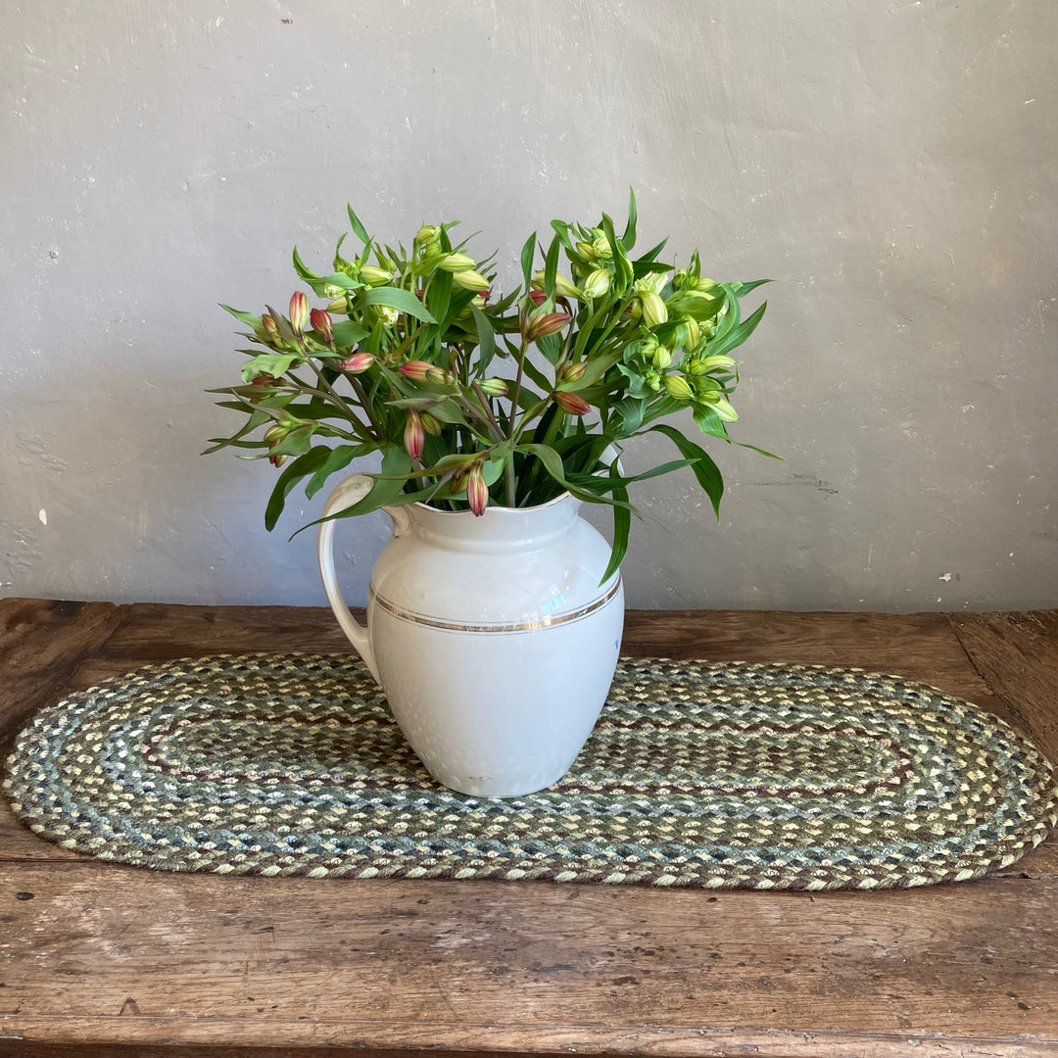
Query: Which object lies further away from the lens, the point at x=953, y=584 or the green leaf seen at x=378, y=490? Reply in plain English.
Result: In terms of distance to the camera, between the point at x=953, y=584 and the green leaf seen at x=378, y=490 the larger belongs to the point at x=953, y=584.
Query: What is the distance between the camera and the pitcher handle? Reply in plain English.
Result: Seen from the camera, the pitcher handle lies at a depth of 4.4 feet.
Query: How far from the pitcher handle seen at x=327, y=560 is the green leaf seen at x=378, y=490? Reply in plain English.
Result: Measured in 3D, the distance from the green leaf seen at x=378, y=490 to the pitcher handle seen at x=327, y=560 is 0.5 feet.
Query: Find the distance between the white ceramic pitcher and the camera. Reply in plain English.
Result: From where the picture was taken, the white ceramic pitcher is about 4.0 feet away.
